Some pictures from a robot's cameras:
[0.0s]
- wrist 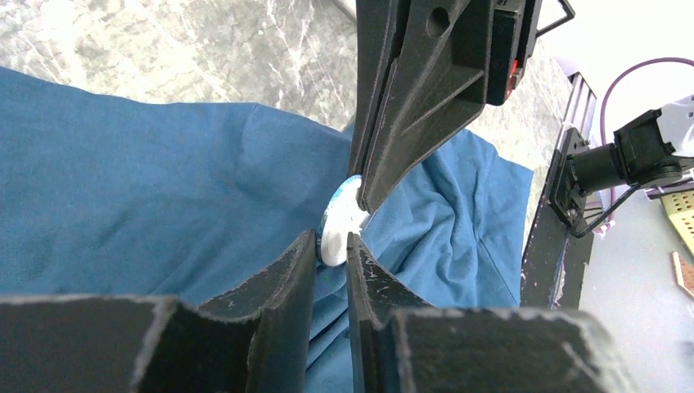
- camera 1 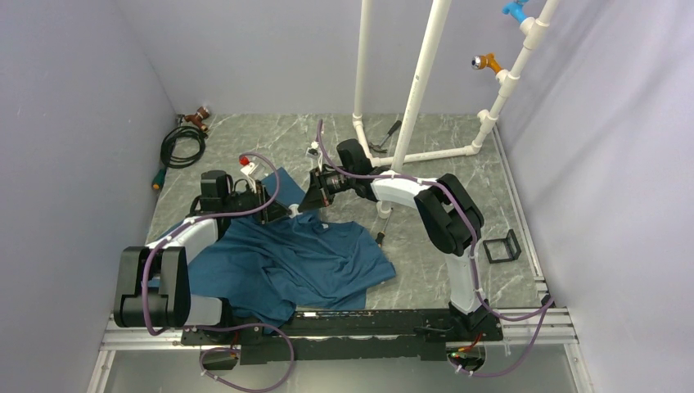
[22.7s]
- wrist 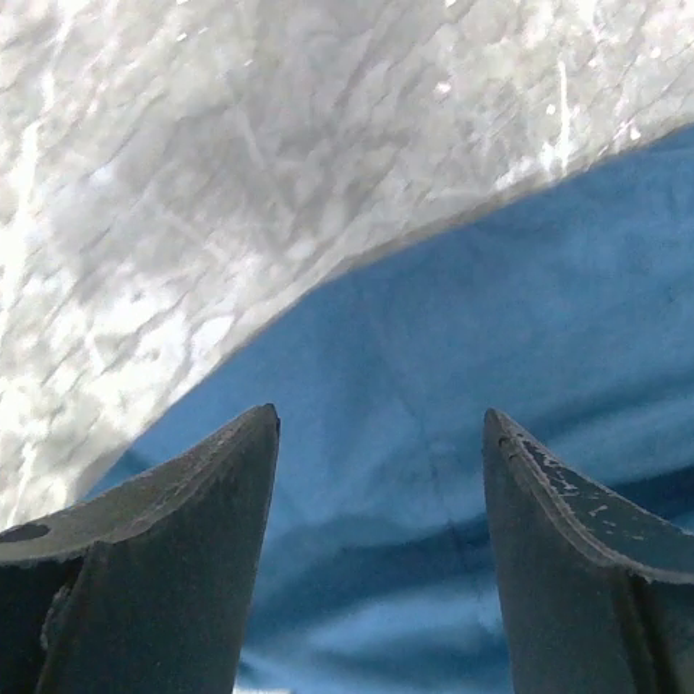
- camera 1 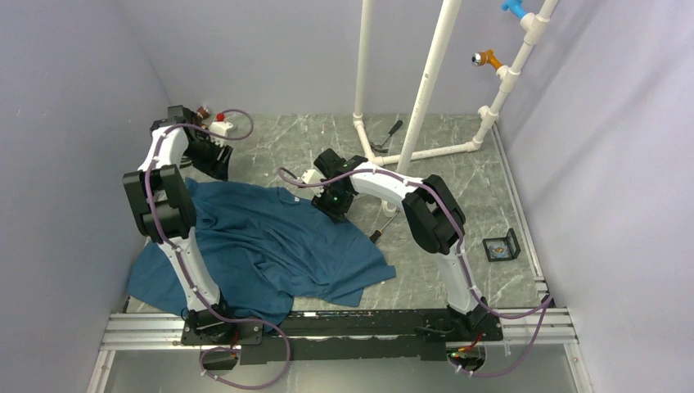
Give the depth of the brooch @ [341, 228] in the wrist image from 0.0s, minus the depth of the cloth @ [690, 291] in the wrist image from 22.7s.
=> -0.051 m
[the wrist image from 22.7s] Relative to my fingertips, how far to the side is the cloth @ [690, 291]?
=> right 0.097 m
